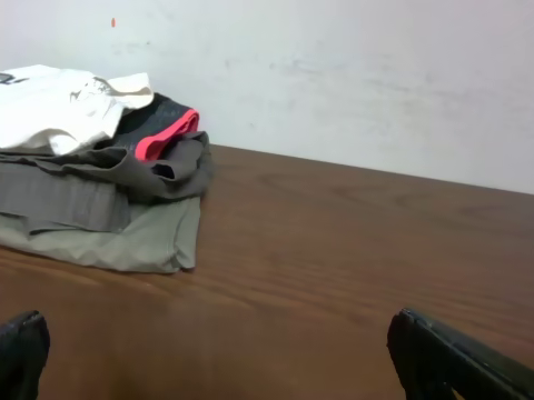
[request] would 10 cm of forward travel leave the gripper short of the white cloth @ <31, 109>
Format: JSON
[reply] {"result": true}
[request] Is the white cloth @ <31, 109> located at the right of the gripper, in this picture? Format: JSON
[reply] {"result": false}
